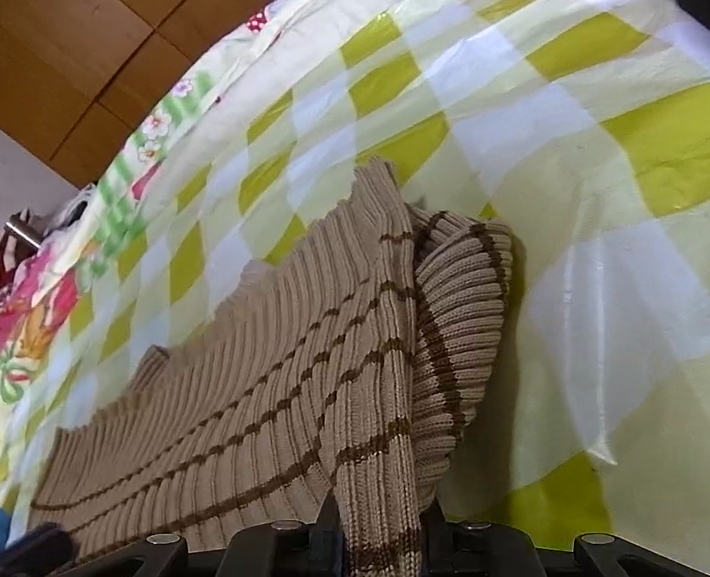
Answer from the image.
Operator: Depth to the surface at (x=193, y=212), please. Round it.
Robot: 51 centimetres, roughly.
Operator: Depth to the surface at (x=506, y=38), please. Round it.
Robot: 31 centimetres, roughly.
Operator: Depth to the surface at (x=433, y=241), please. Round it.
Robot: 18 centimetres, roughly.
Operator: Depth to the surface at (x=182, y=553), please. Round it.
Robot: 8 centimetres, roughly.
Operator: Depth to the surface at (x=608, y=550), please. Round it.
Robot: 8 centimetres, roughly.
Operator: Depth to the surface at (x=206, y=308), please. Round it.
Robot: 39 centimetres, roughly.
